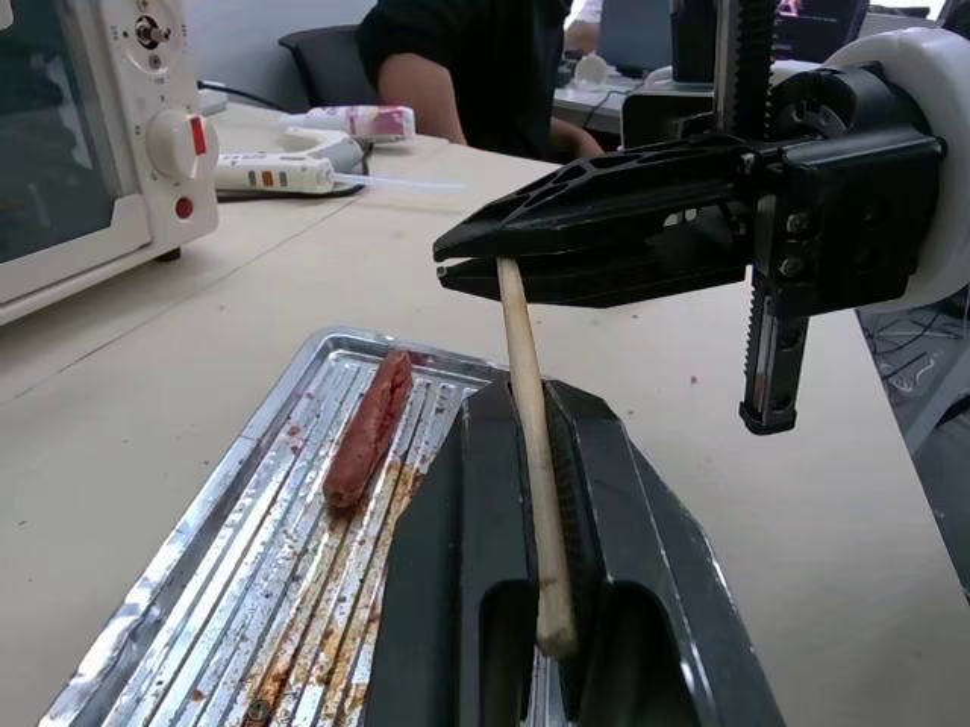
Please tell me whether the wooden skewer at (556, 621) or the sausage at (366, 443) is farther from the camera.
The sausage
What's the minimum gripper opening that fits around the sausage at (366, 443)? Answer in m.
0.018 meters
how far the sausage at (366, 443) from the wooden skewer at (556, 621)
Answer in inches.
7.6 inches
